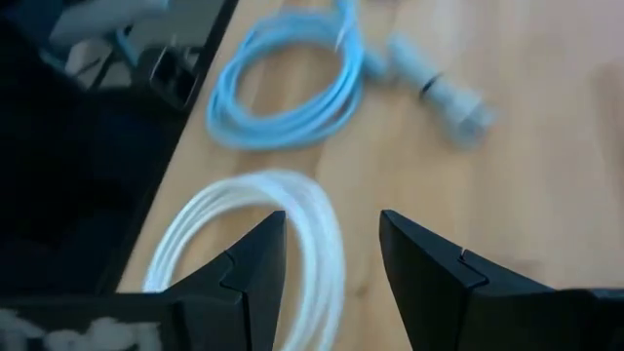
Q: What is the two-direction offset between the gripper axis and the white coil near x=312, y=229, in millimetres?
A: 10 left / 48 down
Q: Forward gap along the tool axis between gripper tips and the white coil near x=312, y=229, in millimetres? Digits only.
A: 81
